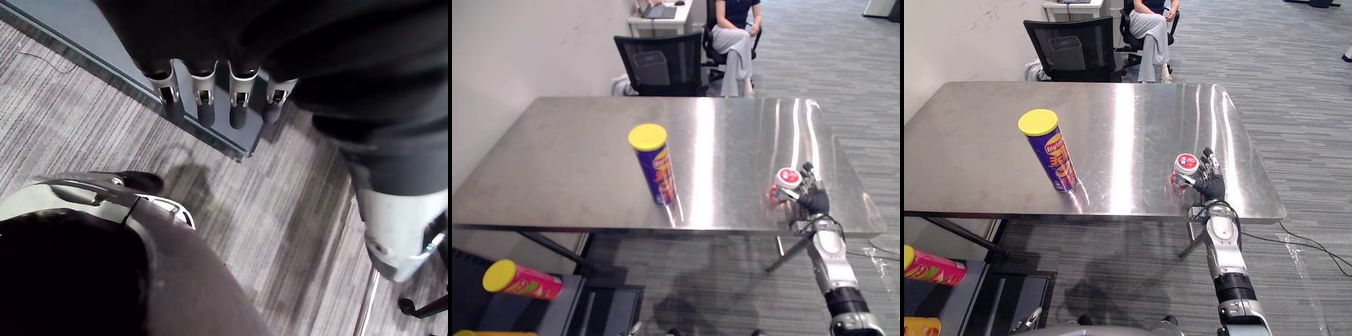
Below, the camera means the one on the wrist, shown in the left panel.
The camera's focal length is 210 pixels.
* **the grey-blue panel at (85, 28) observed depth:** 0.416 m
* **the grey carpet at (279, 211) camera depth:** 0.713 m
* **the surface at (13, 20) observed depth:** 0.482 m
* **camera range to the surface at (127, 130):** 0.560 m
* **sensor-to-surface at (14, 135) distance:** 0.482 m
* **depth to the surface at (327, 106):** 0.069 m
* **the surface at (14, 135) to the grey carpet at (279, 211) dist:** 0.731 m
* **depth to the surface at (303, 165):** 0.758 m
